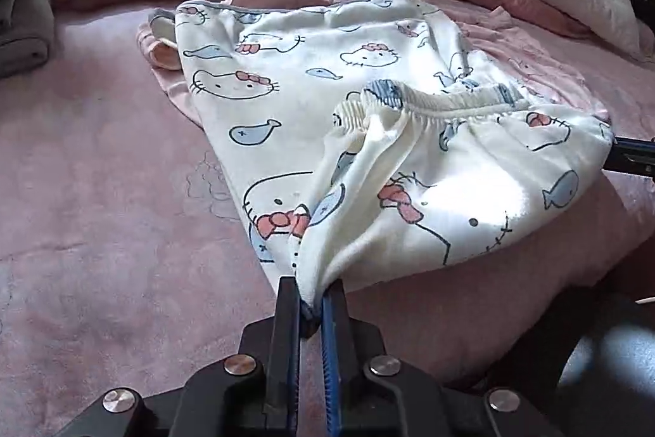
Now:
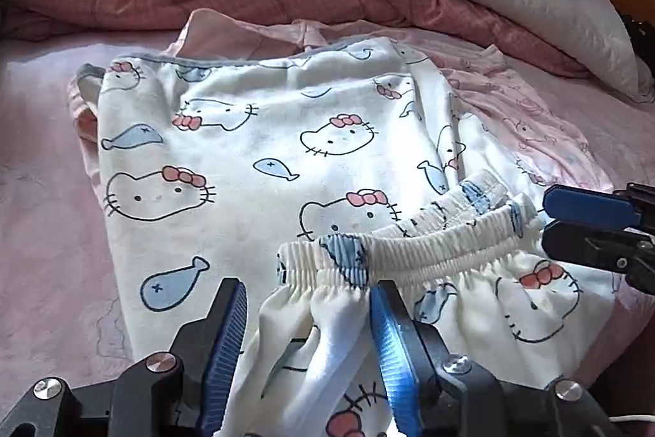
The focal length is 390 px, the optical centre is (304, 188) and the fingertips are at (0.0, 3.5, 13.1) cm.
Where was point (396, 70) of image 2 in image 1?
[413, 17]
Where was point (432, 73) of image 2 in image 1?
[444, 20]
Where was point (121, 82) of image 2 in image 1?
[191, 19]
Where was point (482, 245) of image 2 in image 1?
[481, 104]
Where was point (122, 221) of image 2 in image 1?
[208, 96]
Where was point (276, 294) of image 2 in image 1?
[335, 130]
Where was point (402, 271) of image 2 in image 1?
[426, 109]
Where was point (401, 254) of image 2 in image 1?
[423, 98]
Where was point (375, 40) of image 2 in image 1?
out of view
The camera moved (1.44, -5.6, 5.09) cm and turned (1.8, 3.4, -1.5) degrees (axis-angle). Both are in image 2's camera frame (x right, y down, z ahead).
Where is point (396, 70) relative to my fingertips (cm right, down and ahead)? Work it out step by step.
Same point in image 1: (413, 17)
Lens distortion: too large to triangulate
Estimated depth ≈ 30.2 cm
Right of the camera ≈ 7.5 cm
Down from the camera ≈ -9.6 cm
Offset = (right, down, depth) - fingertips = (7.5, -9.6, 30.2) - (0.0, 3.5, 13.1) = (7.5, -13.1, 17.1) cm
If I closed now, would that point be between the fingertips? no
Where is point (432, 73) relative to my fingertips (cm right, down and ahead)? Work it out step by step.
Same point in image 1: (444, 20)
Lens distortion: too large to triangulate
Estimated depth ≈ 31.3 cm
Right of the camera ≈ 11.0 cm
Down from the camera ≈ -9.9 cm
Offset = (right, down, depth) - fingertips = (11.0, -9.9, 31.3) - (0.0, 3.5, 13.1) = (11.0, -13.4, 18.2) cm
If I closed now, would that point be between the fingertips? no
